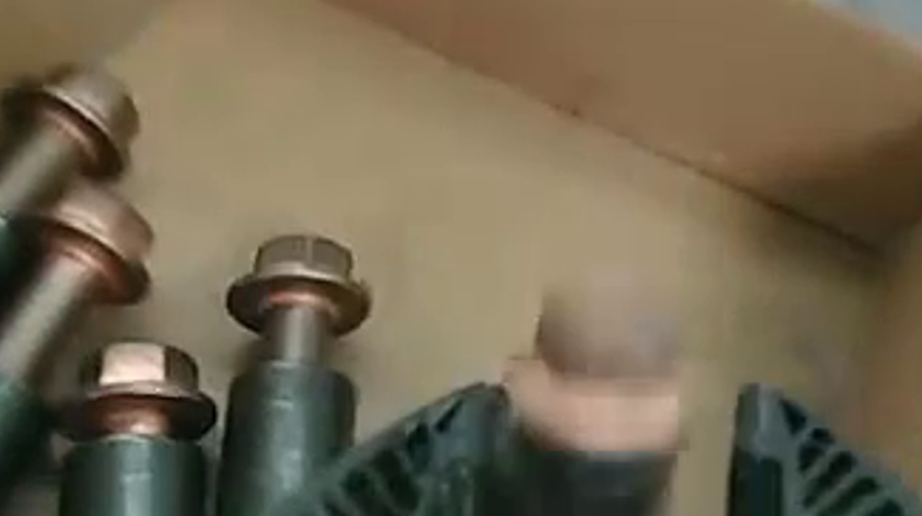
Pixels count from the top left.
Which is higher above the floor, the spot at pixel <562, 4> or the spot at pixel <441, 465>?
the spot at pixel <441, 465>
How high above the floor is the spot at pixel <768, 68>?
3.3 centimetres
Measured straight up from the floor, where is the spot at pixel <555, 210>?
0.0 centimetres
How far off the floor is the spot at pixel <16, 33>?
2.7 centimetres
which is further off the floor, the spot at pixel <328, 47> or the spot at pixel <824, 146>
the spot at pixel <824, 146>
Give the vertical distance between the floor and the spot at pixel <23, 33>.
2.6 centimetres
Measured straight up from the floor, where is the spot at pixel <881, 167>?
2.3 centimetres
